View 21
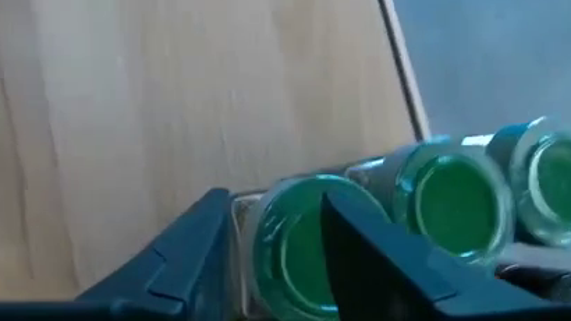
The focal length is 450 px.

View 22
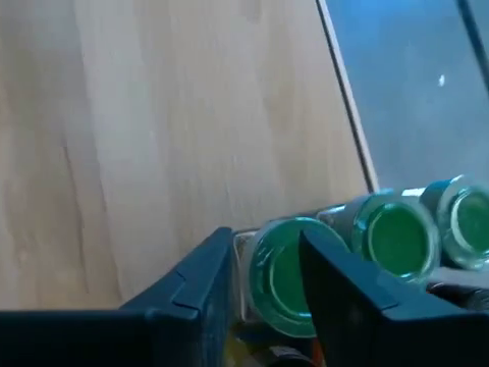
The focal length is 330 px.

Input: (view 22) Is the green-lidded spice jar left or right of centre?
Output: right
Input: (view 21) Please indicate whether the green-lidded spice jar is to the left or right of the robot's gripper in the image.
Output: right
